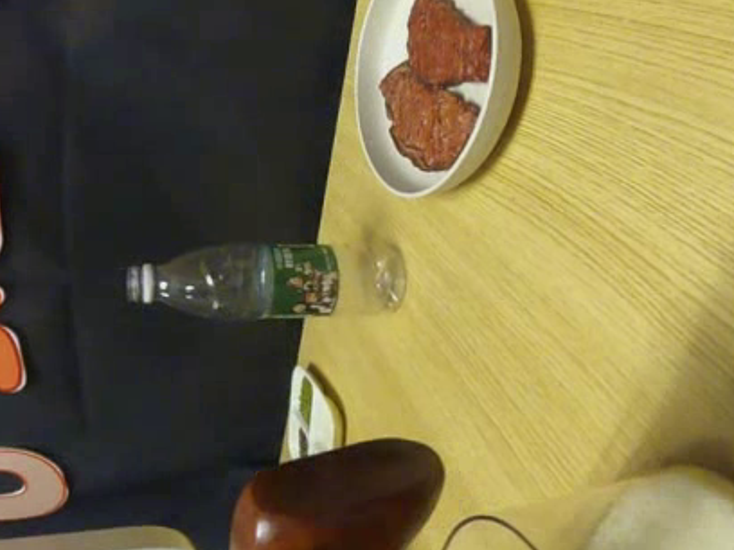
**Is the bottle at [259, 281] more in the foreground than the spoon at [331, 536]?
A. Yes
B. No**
B

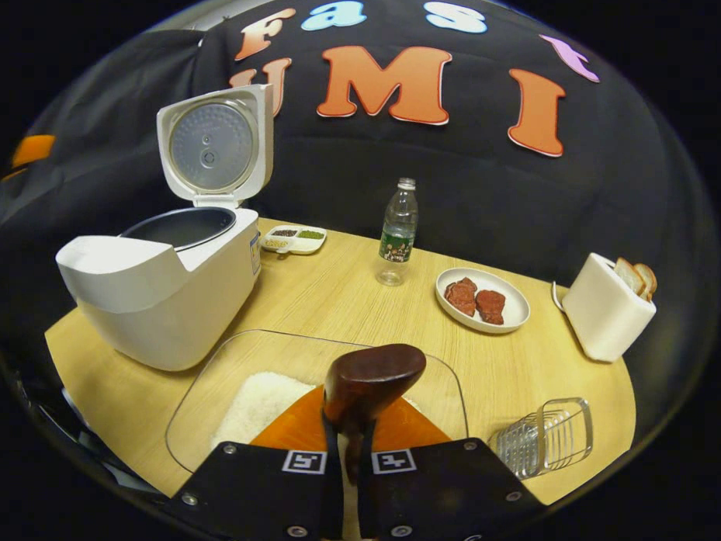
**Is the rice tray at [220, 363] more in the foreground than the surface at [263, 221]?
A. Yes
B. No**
A

